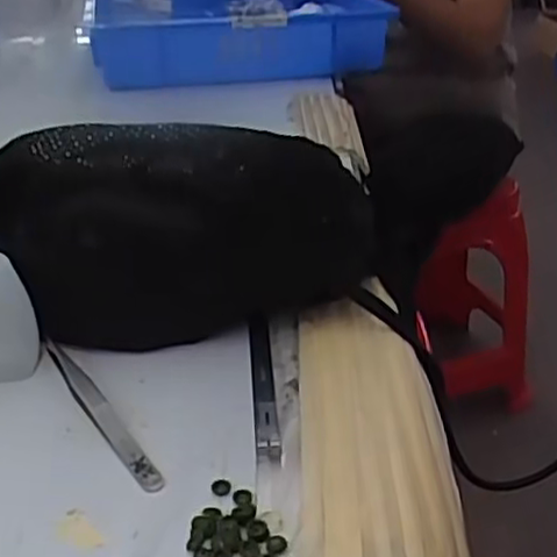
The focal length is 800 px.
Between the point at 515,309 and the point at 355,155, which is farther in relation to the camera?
the point at 515,309

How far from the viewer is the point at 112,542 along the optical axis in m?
0.32

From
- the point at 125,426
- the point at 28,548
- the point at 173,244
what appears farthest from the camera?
the point at 173,244

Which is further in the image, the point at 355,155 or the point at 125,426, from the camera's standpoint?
the point at 355,155

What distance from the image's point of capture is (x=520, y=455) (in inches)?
61.06

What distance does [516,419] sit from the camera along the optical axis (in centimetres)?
159.4

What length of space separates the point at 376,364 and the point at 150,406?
0.387ft

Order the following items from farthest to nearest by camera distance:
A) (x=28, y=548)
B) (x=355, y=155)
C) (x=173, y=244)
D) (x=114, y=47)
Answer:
(x=114, y=47) > (x=355, y=155) > (x=173, y=244) > (x=28, y=548)

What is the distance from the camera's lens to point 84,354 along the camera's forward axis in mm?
427

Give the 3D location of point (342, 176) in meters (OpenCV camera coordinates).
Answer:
(0.036, -0.057, 0.440)

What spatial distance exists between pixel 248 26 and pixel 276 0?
0.12 meters

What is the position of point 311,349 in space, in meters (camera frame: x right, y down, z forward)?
(0.017, 0.038, 0.425)

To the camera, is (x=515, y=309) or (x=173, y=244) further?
(x=515, y=309)

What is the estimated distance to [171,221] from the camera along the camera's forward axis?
1.355 ft

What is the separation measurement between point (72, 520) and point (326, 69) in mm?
779

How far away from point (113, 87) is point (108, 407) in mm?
708

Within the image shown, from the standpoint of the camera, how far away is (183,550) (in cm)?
31.1

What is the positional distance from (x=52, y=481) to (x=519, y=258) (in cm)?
134.7

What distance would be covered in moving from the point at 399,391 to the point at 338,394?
0.106 feet

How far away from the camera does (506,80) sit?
52.39 inches

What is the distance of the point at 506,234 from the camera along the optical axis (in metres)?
1.50

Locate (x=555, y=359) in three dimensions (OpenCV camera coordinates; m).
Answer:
(0.578, 0.170, 1.655)

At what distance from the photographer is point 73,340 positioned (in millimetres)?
431
